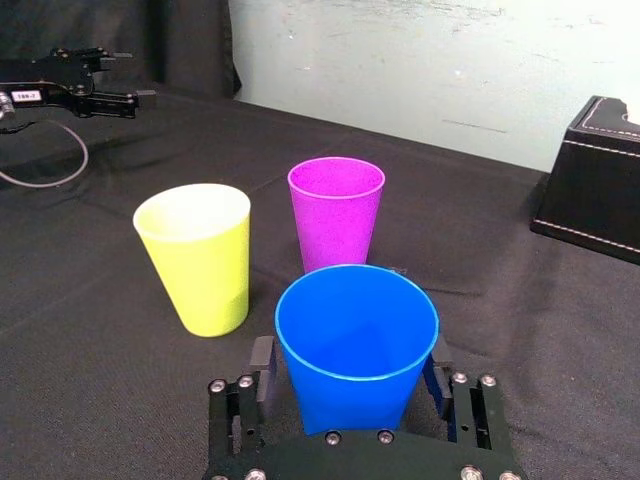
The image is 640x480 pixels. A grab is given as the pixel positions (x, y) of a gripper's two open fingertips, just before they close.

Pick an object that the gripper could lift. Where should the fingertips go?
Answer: [[126, 267], [271, 238]]

